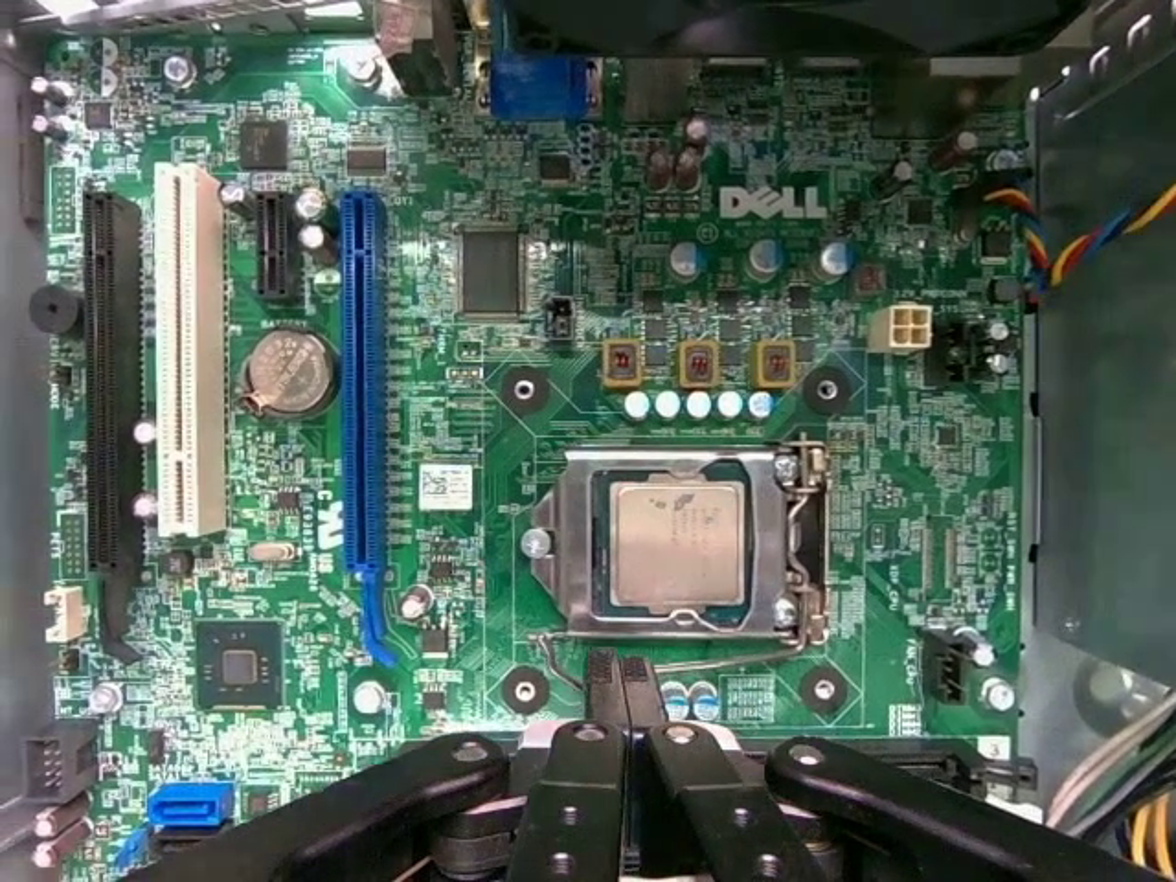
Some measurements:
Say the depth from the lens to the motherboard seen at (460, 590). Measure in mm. 181 mm.
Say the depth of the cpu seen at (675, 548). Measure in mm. 175 mm.
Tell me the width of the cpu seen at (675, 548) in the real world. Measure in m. 0.032 m.
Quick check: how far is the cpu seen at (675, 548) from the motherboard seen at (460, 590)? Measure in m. 0.054 m.
